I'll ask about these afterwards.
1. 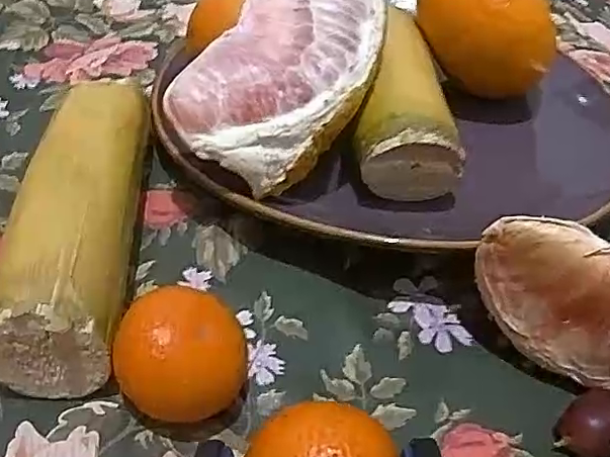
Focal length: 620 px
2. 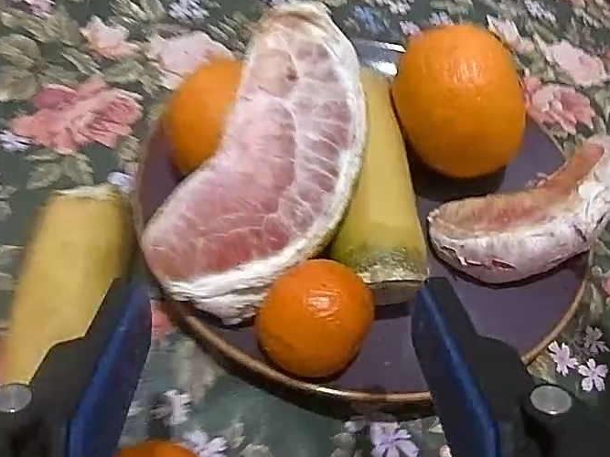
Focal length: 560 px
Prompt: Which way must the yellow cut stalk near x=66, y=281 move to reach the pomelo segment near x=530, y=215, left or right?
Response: right

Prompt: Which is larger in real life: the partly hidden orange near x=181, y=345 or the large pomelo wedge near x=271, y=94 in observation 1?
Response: large pomelo wedge

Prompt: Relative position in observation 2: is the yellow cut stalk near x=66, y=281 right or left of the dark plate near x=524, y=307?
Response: left

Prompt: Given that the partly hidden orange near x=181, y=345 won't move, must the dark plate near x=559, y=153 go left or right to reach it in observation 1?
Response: left

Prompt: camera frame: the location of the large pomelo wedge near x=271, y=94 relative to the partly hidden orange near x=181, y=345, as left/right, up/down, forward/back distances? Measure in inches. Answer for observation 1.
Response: 1 right, 3 up, 2 forward

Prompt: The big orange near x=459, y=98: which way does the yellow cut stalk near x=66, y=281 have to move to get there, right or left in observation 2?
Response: right

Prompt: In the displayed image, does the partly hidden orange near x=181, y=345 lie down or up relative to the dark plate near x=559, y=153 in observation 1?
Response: down

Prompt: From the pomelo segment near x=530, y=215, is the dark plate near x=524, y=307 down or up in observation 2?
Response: down

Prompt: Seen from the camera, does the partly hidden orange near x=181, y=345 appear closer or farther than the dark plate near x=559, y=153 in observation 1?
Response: closer

